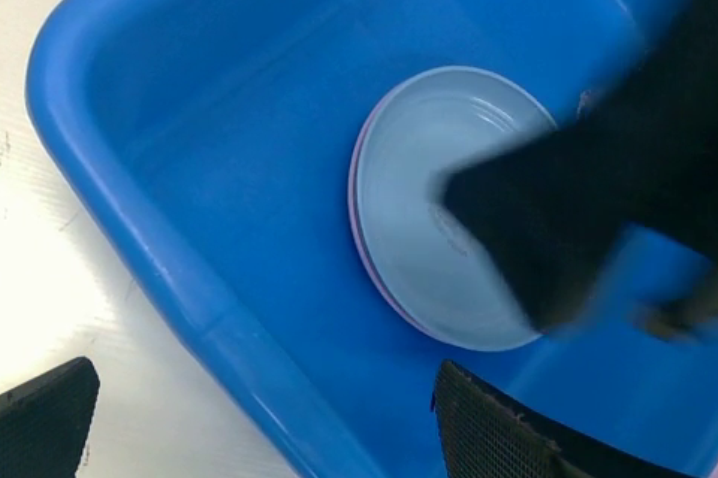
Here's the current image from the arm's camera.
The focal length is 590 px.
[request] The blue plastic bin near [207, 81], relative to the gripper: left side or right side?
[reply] left
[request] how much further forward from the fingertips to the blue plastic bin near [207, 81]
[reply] Around 26.3 centimetres forward.
